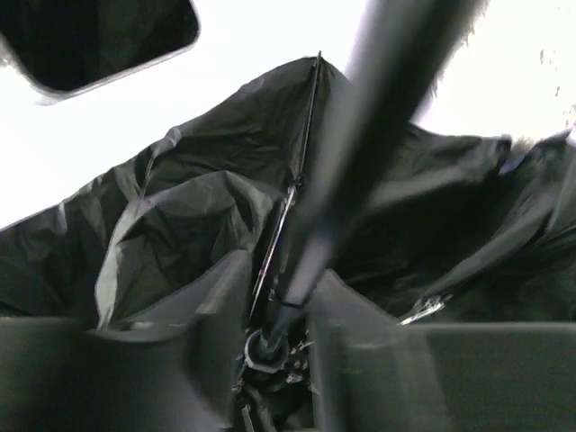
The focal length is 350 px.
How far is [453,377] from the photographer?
0.101 ft

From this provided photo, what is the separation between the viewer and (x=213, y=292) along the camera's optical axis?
97mm

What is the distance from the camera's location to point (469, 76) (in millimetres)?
454

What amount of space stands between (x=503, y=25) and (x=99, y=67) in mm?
452

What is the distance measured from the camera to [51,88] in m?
0.071

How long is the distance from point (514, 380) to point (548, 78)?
1.384ft

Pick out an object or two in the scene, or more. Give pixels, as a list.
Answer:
- runner (265, 349)
- shaft (310, 242)

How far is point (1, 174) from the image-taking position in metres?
0.394

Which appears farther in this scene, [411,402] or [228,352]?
[228,352]

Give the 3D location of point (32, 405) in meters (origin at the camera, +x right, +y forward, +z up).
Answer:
(-0.023, 0.031, -0.017)

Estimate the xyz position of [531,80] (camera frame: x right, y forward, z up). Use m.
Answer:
(0.252, 0.365, 0.146)

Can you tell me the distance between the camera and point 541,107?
360 mm

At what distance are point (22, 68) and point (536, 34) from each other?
437 millimetres

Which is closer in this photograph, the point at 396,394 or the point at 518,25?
the point at 396,394

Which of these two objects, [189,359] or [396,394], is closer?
[396,394]

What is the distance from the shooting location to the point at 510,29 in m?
0.376

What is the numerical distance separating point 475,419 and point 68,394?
3.9 cm

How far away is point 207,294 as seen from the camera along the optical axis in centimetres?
9.6
